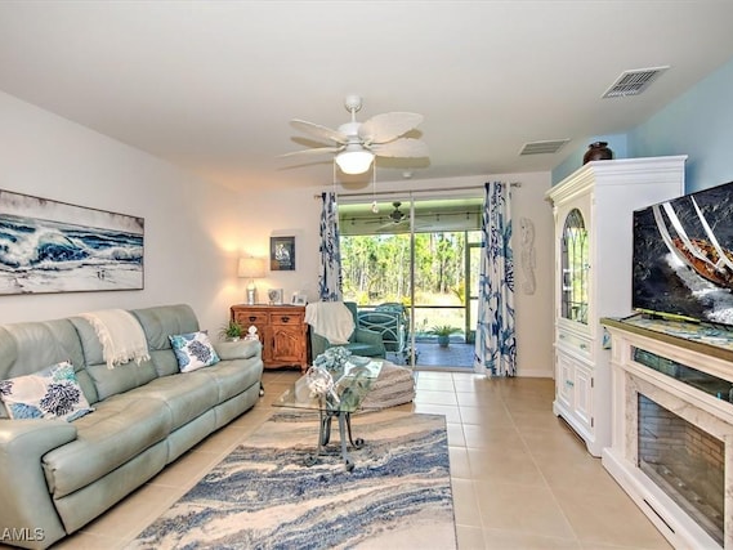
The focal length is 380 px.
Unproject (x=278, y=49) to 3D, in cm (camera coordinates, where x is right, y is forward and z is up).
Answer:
(-50, 214, 128)

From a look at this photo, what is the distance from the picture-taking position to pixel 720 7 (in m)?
1.83

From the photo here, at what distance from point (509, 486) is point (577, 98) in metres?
2.77

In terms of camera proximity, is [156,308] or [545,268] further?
[545,268]

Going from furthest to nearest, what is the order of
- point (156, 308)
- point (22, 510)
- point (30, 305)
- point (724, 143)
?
point (156, 308)
point (30, 305)
point (724, 143)
point (22, 510)

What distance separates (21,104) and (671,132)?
4842mm

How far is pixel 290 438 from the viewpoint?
124 inches

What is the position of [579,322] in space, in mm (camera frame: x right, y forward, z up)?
(1813, 3223, -406)

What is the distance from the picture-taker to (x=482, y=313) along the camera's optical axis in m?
5.03

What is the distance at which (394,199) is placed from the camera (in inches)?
213

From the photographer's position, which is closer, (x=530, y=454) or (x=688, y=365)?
(x=688, y=365)

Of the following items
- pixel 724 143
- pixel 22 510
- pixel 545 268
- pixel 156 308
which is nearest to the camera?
pixel 22 510

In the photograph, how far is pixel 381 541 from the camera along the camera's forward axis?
1940mm

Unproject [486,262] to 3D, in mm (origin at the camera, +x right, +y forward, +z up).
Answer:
(1591, 5021, 171)

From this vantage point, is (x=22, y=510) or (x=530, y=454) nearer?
(x=22, y=510)

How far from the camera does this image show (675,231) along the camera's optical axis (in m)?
2.23

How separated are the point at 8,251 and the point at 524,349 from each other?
5.35 meters

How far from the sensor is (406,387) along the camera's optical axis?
4038mm

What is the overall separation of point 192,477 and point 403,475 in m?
1.43

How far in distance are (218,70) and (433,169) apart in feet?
9.71

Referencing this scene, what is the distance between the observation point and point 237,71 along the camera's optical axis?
238 cm

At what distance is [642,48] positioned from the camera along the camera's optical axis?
2169mm

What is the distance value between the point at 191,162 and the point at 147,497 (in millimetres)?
3382
